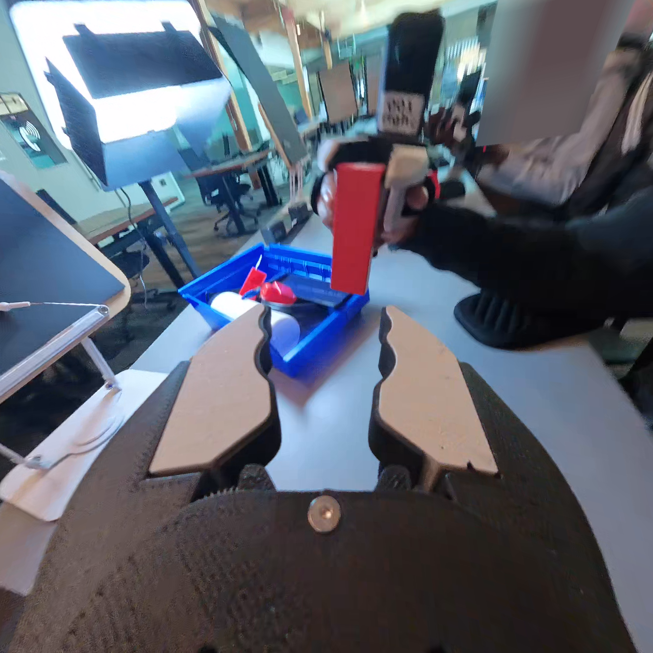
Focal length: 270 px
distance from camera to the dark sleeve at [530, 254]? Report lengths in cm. 30.4 centimetres
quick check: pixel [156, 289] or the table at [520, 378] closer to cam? the table at [520, 378]
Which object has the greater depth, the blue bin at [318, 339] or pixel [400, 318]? the blue bin at [318, 339]
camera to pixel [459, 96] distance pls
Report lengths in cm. 97.8 centimetres
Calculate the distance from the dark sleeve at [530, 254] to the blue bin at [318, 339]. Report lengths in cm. 28.3 centimetres
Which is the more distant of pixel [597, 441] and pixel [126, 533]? pixel [597, 441]
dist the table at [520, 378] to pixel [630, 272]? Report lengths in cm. 15.0 centimetres
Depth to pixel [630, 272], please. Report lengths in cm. 27.6 centimetres
